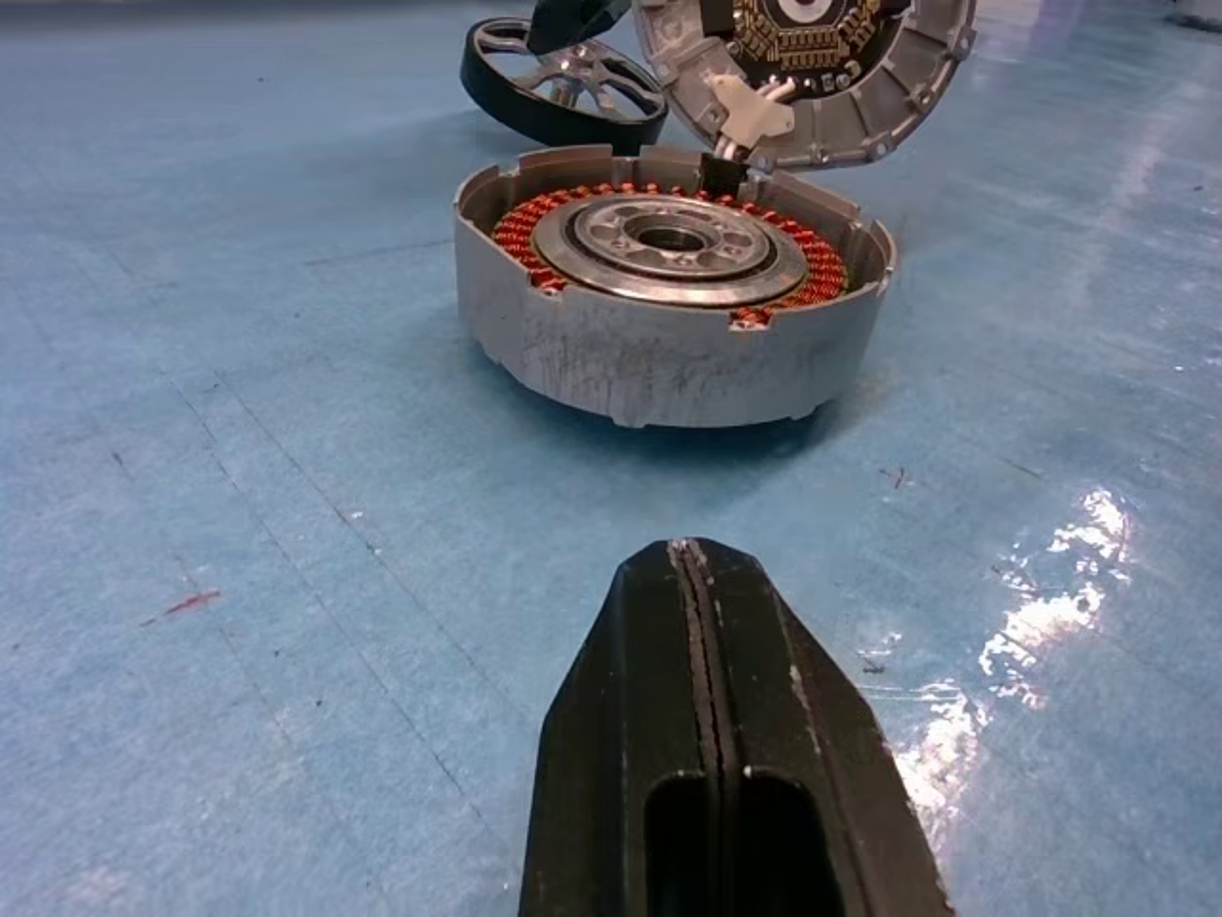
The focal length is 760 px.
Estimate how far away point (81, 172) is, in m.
0.23
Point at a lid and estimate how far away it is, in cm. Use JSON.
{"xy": [804, 85], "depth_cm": 19.6}
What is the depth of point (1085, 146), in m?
0.35
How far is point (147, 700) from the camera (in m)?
0.10
